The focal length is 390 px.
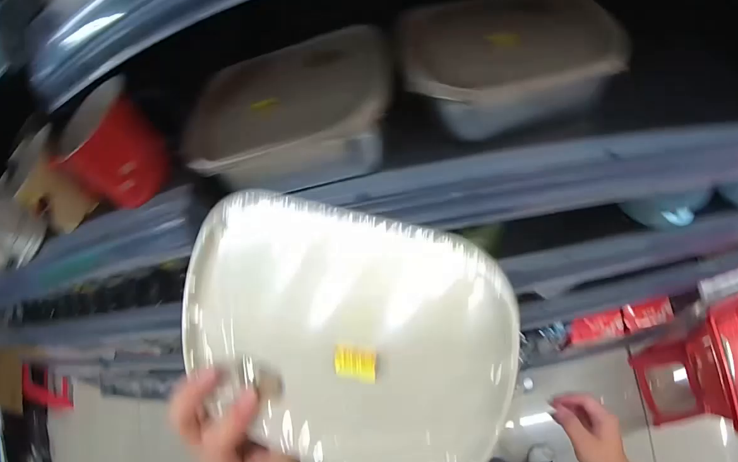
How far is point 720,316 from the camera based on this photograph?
0.72m

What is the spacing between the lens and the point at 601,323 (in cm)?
96.7

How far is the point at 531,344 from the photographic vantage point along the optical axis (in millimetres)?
944

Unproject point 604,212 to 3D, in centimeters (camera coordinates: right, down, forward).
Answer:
(31.8, -2.6, 46.0)

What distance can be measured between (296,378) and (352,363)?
3.5 centimetres

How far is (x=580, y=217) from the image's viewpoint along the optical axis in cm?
46.8

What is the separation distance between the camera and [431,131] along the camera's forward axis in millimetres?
318

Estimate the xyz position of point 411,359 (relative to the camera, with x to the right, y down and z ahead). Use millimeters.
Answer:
(18, 59, 172)

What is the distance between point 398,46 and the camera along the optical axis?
0.29 meters

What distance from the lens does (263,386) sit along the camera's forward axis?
20.0cm

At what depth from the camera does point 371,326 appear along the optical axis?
0.18 meters

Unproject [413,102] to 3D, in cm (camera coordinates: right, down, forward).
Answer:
(3.2, -10.1, 29.6)

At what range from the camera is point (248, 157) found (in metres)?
0.29
